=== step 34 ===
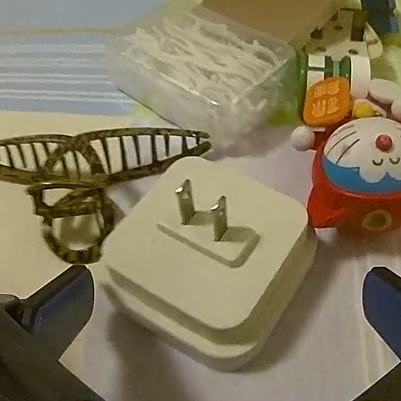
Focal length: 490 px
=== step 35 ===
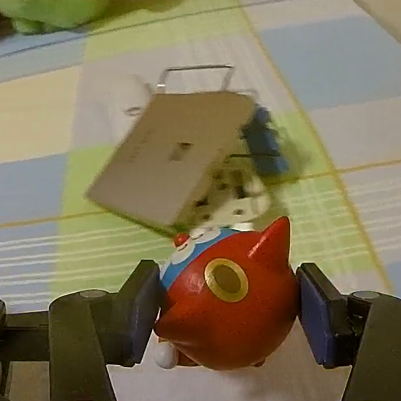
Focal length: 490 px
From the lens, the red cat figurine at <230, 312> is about 11.7cm away.
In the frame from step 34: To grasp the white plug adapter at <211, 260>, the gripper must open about 6.3cm.
